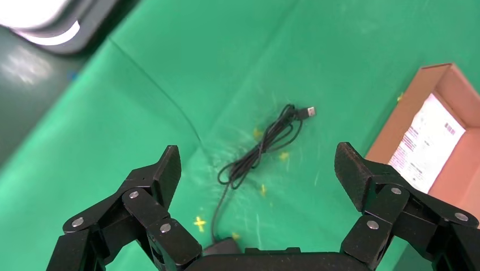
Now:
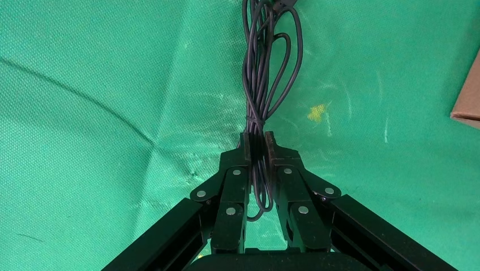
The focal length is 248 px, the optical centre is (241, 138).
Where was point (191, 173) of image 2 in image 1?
[213, 165]
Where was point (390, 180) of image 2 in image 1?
[313, 208]
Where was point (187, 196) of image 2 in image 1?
[206, 177]
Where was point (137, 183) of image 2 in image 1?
[184, 161]
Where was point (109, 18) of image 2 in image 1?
[207, 80]
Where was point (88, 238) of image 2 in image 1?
hidden
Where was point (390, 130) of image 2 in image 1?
[319, 179]
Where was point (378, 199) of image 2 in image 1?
[305, 218]
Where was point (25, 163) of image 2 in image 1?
[138, 131]
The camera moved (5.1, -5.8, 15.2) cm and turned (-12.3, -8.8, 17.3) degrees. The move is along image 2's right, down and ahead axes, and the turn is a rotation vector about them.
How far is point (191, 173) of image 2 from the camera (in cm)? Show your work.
In image 1: (213, 165)
Lens distortion: small
With the camera's turn undone = (213, 165) rotated by (12.3, 8.8, -17.3) degrees = (252, 114)
Parallax in x = 252 - 191 = 61 px
Pixels from centre = 252 - 241 = 11 px
Depth = (focal length * move right - pixels from centre * move ahead) / parallax = (248 * 5.1 - 11 * 15.2) / 61 = (1264.8 - 167.2) / 61 = 1097.6 / 61 = 18.0 cm
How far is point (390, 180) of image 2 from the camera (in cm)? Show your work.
In image 1: (313, 208)
Lens distortion: small
With the camera's turn undone = (313, 208) rotated by (12.3, 8.8, -17.3) degrees = (364, 125)
Parallax in y = 125 - 180 = -55 px
Pixels from centre = 125 - 138 = -13 px
Depth = (focal length * move down - pixels from centre * move ahead) / parallax = (248 * (-5.8) - (-13) * 15.2) / (-55) = (-1438.4 - (-197.6)) / (-55) = -1240.8 / (-55) = 22.6 cm
